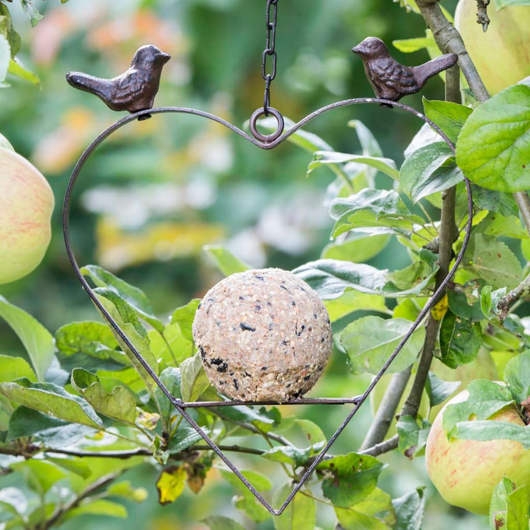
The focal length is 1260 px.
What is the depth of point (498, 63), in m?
0.680
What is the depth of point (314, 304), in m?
0.611
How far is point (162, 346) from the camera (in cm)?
74.3
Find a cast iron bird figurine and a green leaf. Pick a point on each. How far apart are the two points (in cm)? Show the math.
Cast iron bird figurine: at (395, 71), depth ~ 60.2 cm
Green leaf: at (362, 278), depth ~ 69.6 cm
Offset in the image plane ~ 10.0 cm
Depth offset = 69.6 - 60.2 = 9.4 cm
Total distance = sqrt(offset in the image plane**2 + depth offset**2) = sqrt(10.0**2 + 9.4**2) = 13.7 cm
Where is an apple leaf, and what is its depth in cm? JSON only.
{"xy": [373, 212], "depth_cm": 67.3}
